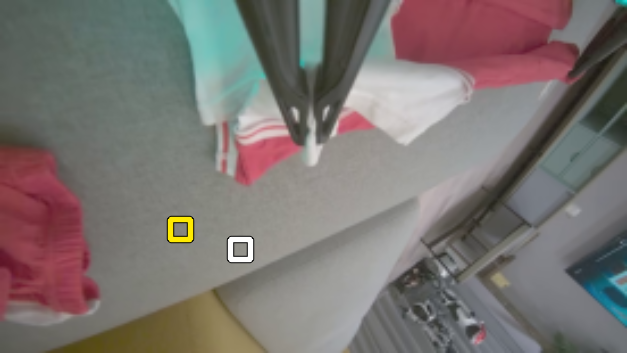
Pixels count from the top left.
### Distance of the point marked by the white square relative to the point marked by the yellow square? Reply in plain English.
They're about 8.8 cm apart.

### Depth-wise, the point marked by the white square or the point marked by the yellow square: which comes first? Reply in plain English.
The point marked by the yellow square is the nearer one.

